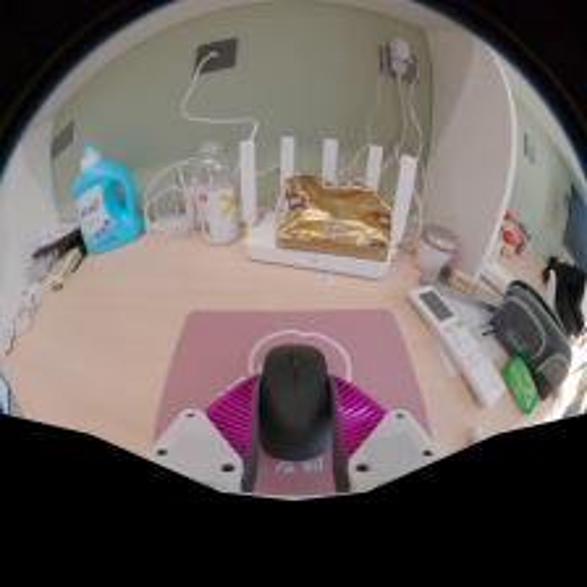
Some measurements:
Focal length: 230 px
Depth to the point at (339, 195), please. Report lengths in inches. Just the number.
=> 11.4
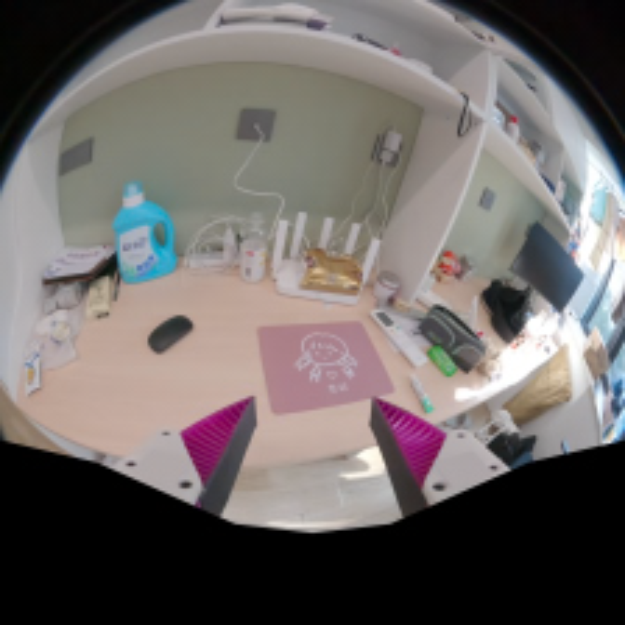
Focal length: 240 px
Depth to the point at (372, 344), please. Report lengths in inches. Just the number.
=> 22.4
